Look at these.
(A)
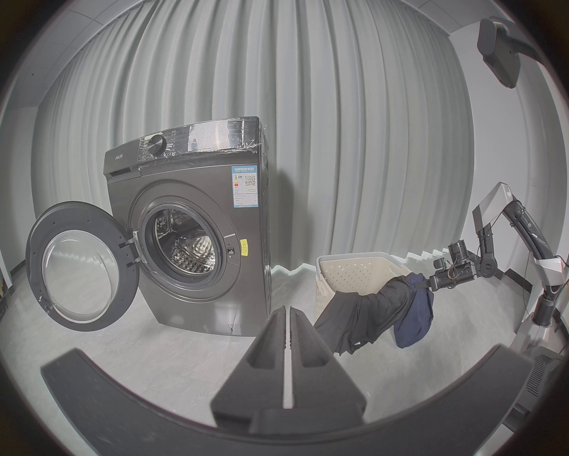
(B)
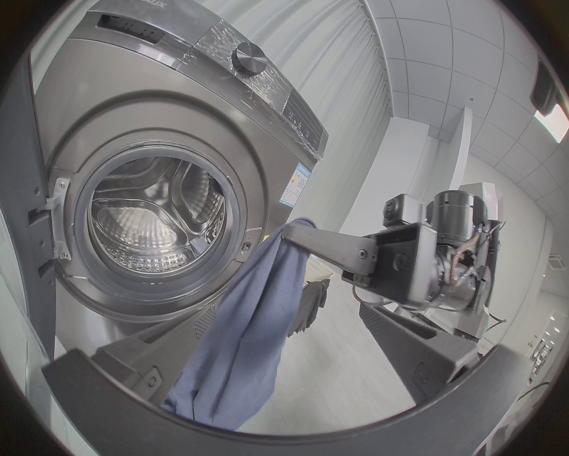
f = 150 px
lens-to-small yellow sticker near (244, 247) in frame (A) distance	450 mm
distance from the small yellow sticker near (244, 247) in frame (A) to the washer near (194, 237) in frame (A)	480 mm
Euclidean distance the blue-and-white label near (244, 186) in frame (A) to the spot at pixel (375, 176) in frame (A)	963 mm
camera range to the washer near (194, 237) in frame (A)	762 mm
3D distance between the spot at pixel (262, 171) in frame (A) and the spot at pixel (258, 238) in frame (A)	193 mm
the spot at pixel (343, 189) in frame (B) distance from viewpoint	1873 mm
